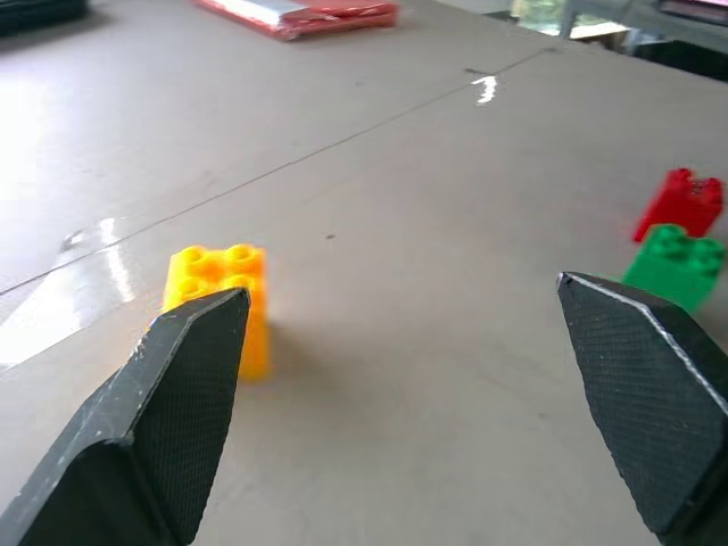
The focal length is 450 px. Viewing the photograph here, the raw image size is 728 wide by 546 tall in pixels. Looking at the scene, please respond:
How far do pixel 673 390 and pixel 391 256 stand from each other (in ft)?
0.553

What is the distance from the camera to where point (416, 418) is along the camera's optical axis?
0.159 m

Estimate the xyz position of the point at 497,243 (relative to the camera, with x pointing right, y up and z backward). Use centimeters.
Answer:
(7.3, 1.7, -24.6)

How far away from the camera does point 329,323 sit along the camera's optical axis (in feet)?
0.620

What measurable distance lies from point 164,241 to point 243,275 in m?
0.085

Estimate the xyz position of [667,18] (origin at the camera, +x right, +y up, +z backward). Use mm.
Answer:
(573, 487, -838)

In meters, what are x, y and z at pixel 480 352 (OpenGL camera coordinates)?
(0.048, -0.032, -0.186)

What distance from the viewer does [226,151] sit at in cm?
29.0

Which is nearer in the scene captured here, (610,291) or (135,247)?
(610,291)

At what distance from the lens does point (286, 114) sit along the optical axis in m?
0.341

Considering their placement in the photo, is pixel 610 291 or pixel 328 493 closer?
pixel 610 291

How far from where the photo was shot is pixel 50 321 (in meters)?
0.174

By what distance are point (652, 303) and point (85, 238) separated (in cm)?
23.0

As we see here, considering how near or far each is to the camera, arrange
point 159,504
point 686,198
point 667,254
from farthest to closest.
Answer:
1. point 686,198
2. point 667,254
3. point 159,504

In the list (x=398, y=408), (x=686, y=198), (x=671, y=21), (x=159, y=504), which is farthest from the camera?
(x=671, y=21)

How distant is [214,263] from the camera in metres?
0.157

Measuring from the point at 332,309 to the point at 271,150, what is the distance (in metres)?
0.149

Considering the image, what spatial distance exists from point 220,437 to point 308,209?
0.181m

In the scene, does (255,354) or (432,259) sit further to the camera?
(432,259)

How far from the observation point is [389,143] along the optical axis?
324 millimetres

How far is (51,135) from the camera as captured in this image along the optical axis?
0.921 ft

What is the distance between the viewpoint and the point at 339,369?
171 millimetres

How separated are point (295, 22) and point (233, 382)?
483mm
